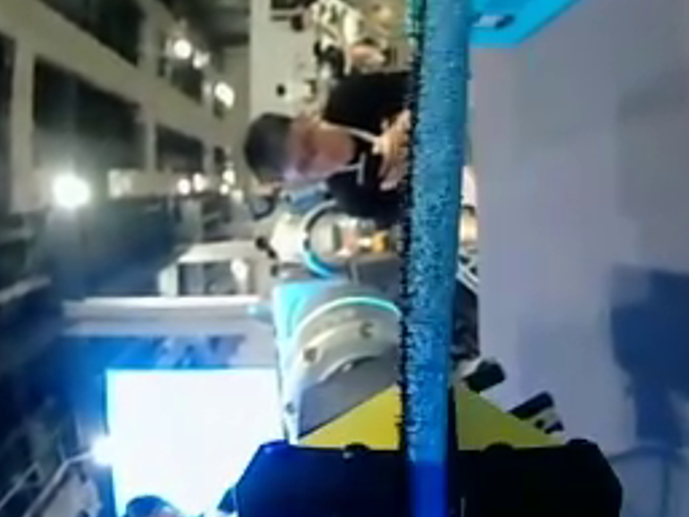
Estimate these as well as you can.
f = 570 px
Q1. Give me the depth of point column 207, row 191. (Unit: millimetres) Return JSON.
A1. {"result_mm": 7333}

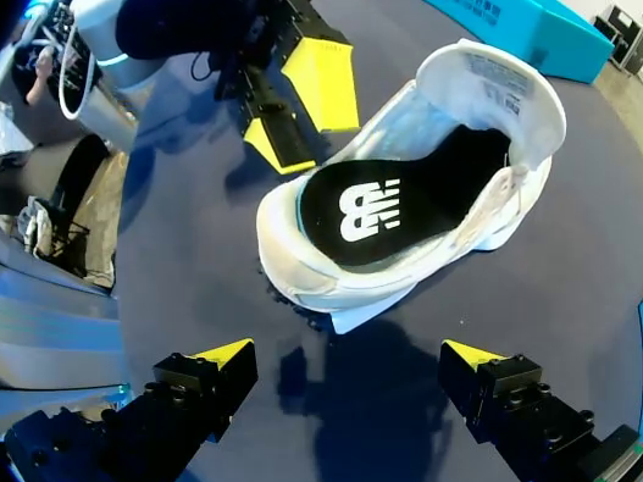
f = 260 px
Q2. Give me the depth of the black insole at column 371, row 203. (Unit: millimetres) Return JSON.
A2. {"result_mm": 141}

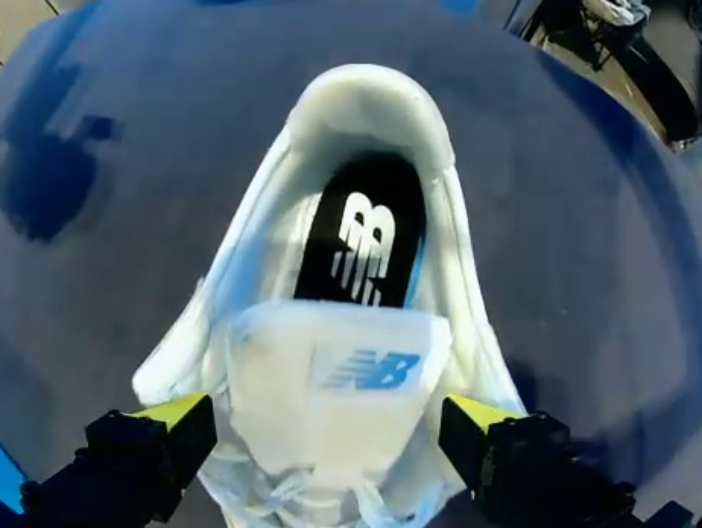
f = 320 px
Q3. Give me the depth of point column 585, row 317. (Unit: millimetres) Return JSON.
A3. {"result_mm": 200}

